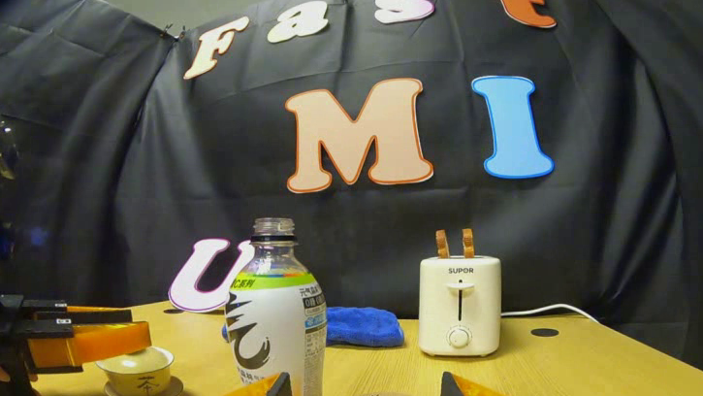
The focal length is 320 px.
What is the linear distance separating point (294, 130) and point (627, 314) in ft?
3.47

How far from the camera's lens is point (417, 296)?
687mm

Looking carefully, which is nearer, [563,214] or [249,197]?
[563,214]

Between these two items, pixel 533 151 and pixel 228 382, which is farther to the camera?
pixel 533 151

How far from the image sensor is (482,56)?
743 mm

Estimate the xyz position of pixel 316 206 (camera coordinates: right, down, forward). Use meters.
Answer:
(-0.092, 0.024, 0.819)

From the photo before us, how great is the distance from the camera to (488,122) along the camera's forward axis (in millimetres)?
700

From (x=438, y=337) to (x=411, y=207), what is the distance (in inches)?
15.36

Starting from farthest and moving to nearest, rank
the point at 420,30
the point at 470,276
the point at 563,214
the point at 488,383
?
the point at 420,30, the point at 563,214, the point at 470,276, the point at 488,383

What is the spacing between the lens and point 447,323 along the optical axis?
404 millimetres

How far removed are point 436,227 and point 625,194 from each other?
47.8cm

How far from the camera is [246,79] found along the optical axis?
41.11 inches

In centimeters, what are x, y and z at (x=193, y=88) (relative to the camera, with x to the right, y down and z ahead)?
(-68.4, -56.3, 115.7)

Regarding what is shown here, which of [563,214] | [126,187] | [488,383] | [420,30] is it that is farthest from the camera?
[126,187]

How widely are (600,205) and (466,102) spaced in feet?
1.43

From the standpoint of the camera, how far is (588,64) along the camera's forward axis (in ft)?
1.94

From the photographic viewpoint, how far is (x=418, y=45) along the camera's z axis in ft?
2.75

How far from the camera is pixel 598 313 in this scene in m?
0.50

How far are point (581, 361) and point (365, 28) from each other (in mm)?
1162

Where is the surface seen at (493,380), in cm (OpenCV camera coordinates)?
(17.7, 25.4, 29.4)

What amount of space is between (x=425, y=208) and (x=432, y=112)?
289 millimetres

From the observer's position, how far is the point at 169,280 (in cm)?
94.0

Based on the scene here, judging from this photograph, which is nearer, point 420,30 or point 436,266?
point 436,266
